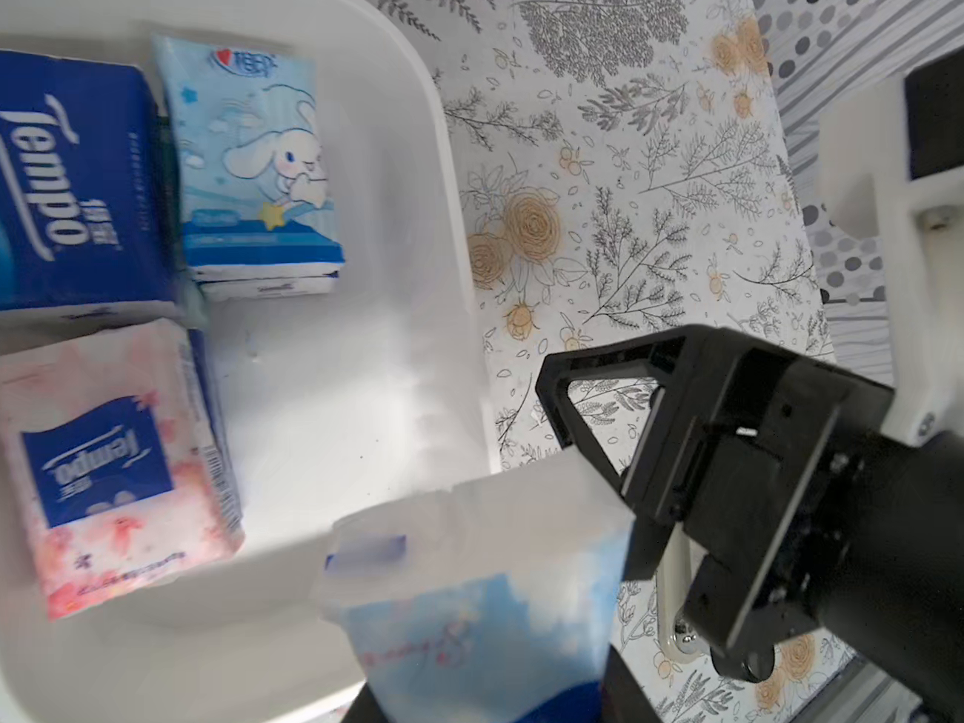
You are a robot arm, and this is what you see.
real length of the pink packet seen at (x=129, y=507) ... 6.9 centimetres.
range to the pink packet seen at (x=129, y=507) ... 14.4 centimetres.
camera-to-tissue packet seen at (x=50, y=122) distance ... 14.3 centimetres.
